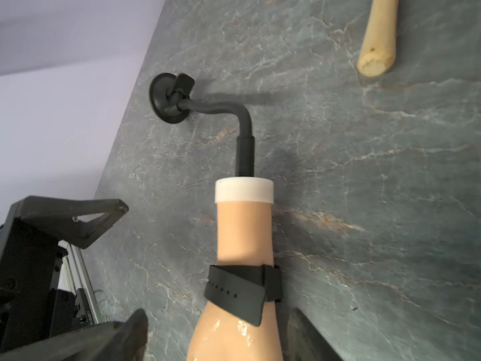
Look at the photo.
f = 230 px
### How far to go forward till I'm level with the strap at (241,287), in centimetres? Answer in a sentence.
The gripper's remaining advance to be level with the strap at (241,287) is 3.7 cm.

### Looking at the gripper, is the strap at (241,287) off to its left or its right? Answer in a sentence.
Relative to the end effector, the strap at (241,287) falls on the right.

